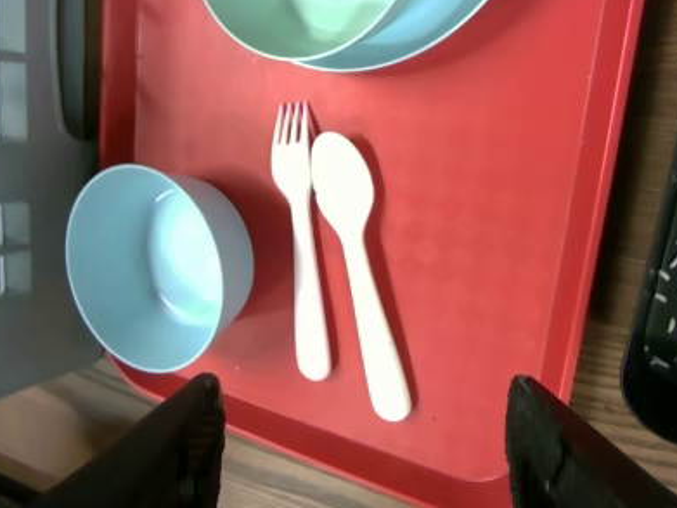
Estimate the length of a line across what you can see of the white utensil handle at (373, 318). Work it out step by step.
True span ≈ 10.1 cm
Opposite edges: (358, 238), (394, 420)
Span in the image = √((394 − 358)² + (420 − 238)²) = 186 px
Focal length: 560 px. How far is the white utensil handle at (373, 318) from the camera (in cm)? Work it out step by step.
Depth = focal length × true span ÷ span in the image = 560 × 10.1 ÷ 186 = 30.4 cm
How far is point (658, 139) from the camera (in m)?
0.24
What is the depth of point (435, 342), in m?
0.29
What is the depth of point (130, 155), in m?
0.37
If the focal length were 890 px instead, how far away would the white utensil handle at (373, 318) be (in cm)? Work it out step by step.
Depth = focal length × true span ÷ span in the image = 890 × 10.1 ÷ 186 = 48.3 cm
